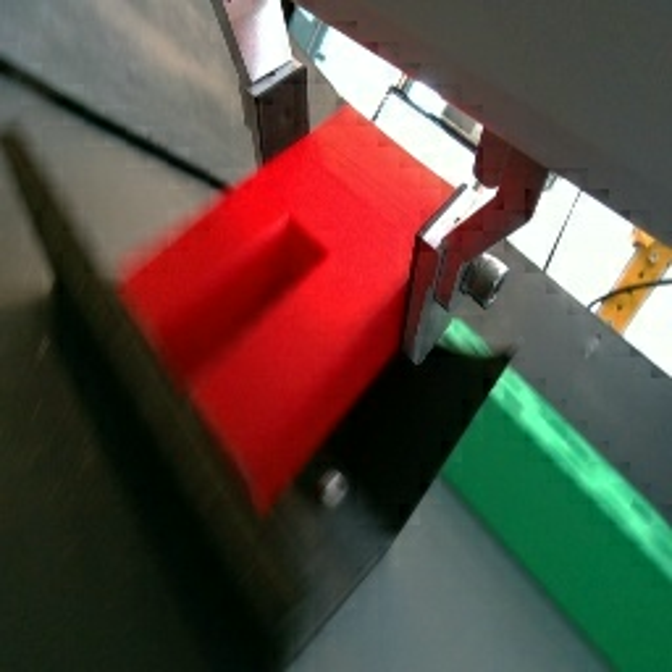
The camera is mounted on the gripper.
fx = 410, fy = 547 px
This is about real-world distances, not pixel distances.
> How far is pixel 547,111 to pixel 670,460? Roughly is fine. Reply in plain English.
My estimate is 54 centimeters.
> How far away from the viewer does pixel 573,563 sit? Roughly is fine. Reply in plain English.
Roughly 22 centimeters from the viewpoint.
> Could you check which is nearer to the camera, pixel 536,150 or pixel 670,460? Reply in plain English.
Going with pixel 536,150.
